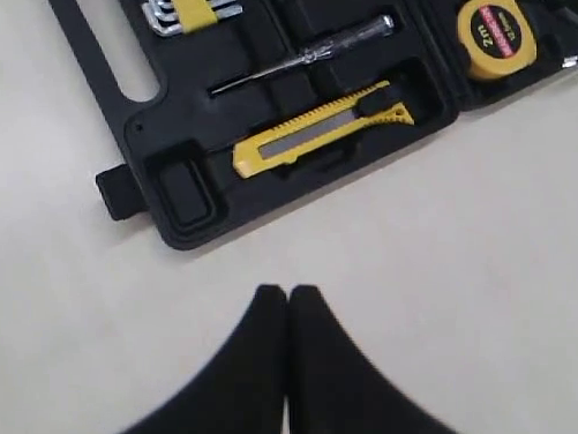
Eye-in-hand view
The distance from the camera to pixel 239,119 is 34.2cm.
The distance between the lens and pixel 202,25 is 34.3cm.
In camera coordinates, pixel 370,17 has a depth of 37.9cm.
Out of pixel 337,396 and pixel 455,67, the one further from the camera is pixel 455,67.
